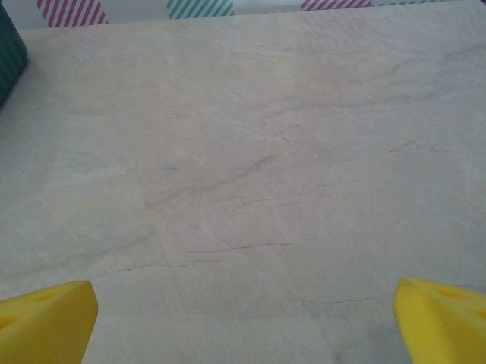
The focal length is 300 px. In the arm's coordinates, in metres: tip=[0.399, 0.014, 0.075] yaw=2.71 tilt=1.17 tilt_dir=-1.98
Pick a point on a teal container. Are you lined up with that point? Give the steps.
Teal container: pixel (12, 47)
Going straight down, the gripper lands at: (253, 343)
Error right in the image: about -0.236 m
Error up in the image: about 0.271 m
Image right, in the arm's axes = (cos(yaw), sin(yaw)) = (cos(2.71), sin(2.71)) = (-0.908, 0.418)
Image up, in the arm's axes = (-sin(yaw), cos(yaw)) = (-0.418, -0.908)
Move = error right * image right + error up * image up = -0.236 * (-0.908, 0.418) + 0.271 * (-0.418, -0.908) = (0.101, -0.345) m
Target = tip + move = (0.399, 0.014) + (0.101, -0.345) = (0.500, -0.331) m
Length of the move = sqrt(0.101^2 + (-0.345)^2) = 0.359 m
Lined up (within 0.02 m)? 0.359 >= 0.02, so no
